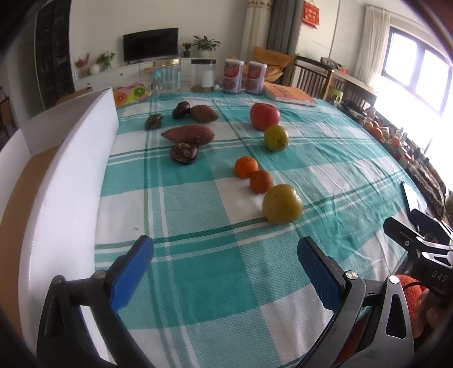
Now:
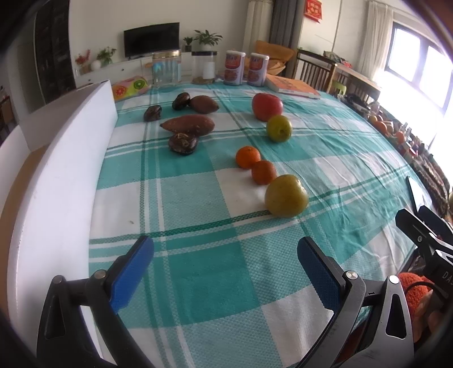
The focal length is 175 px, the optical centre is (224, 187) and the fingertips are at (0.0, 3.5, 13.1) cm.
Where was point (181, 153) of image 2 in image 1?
[183, 162]
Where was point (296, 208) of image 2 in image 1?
[291, 216]
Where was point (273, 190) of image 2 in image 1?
[270, 199]
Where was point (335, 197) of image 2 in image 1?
[330, 204]
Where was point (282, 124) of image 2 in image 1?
[279, 134]
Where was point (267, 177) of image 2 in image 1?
[265, 186]
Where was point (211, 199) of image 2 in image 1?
[211, 208]
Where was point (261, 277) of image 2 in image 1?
[259, 280]
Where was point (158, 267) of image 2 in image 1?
[163, 271]
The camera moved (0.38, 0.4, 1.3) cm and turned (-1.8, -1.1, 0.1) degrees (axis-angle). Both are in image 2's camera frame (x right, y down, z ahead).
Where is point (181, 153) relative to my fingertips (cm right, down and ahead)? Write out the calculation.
Match in image 1: (183, 162)
Lens distortion: small
With the camera's turn undone = (183, 162) rotated by (1.8, 1.1, -0.1) degrees = (186, 157)
Disparity in x = 186 - 181 = 5 px, too small to triangulate
Depth by eye ≈ 25.7 cm
Right of the camera = (x - centre x) * depth / focal length = (181 - 224) * 25.7 / 175 = -6.3 cm
Down from the camera = (y - centre y) * depth / focal length = (153 - 187) * 25.7 / 175 = -5.0 cm
Offset = (right, down, depth) - fingertips = (-6.3, -5.0, 25.7) - (0.0, 3.5, 13.1) = (-6.3, -8.5, 12.6) cm
Between the fingers? no
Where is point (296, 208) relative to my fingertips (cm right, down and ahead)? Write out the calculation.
Match in image 1: (291, 216)
Lens distortion: small
With the camera's turn undone = (291, 216) rotated by (1.8, 1.1, -0.1) degrees = (295, 210)
Disparity in y = 210 - 208 = 2 px, too small to triangulate
Depth by eye ≈ 17.1 cm
Right of the camera ≈ 7.5 cm
Down from the camera ≈ 2.2 cm
Offset = (right, down, depth) - fingertips = (7.5, 2.2, 17.1) - (0.0, 3.5, 13.1) = (7.5, -1.3, 4.0) cm
Between the fingers? no
